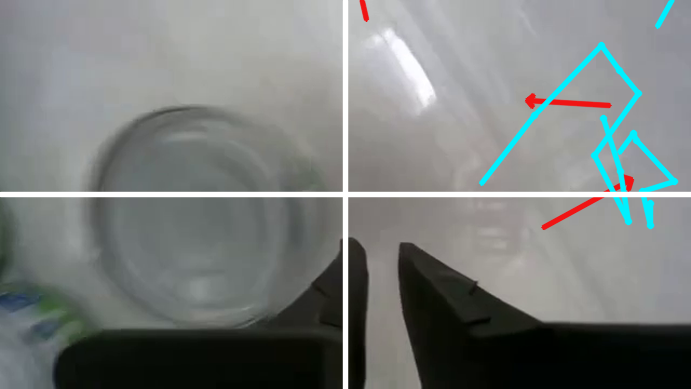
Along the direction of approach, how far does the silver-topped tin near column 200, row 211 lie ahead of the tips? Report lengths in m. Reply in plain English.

The silver-topped tin near column 200, row 211 lies ahead of the gripper tips, along the gripper axis, by 0.05 metres.

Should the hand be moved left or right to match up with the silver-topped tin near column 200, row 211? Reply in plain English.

Aligning the TCP with the silver-topped tin near column 200, row 211 requires a shift to the left.

